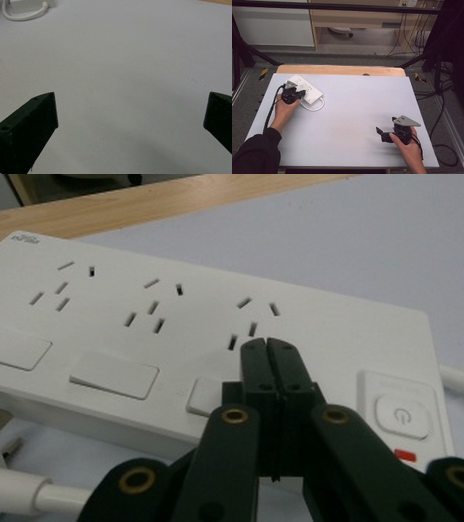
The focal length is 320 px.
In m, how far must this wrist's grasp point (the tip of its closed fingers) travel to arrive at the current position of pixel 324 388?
0.03

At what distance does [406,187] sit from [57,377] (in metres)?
0.31

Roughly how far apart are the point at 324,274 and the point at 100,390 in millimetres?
147

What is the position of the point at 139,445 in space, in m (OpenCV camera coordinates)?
(-0.034, 0.037, 0.118)

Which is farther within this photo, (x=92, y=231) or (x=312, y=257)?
(x=92, y=231)

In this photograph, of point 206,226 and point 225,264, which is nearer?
point 225,264

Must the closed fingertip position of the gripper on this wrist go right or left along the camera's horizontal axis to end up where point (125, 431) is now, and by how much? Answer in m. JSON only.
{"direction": "left", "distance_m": 0.048}

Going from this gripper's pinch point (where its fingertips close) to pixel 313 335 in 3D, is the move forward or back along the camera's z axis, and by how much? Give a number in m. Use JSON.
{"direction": "forward", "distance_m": 0.018}

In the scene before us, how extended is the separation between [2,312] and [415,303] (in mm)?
210

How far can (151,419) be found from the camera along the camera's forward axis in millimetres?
106

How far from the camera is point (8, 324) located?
0.418 ft

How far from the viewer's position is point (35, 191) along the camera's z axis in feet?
4.66

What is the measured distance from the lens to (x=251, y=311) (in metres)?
0.14

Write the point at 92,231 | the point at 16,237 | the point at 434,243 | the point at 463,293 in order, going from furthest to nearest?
the point at 92,231, the point at 434,243, the point at 463,293, the point at 16,237

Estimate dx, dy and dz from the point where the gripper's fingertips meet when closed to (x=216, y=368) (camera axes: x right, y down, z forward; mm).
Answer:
(-16, 0, 5)

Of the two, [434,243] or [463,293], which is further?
[434,243]

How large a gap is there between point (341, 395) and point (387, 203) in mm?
214

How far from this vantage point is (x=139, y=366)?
0.12 metres

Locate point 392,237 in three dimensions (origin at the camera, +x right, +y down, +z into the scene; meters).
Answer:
(0.116, -0.080, 0.225)

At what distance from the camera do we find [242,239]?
0.704 feet

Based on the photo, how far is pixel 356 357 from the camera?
12.5 centimetres

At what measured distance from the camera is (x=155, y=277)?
149 mm

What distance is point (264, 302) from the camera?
142 millimetres

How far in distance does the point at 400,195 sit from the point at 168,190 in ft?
0.67

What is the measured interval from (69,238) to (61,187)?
1534mm

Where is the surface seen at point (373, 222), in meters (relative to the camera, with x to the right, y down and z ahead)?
(0.107, -0.095, 0.235)

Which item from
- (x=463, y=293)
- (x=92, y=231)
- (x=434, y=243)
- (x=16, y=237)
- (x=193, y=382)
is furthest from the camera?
(x=92, y=231)
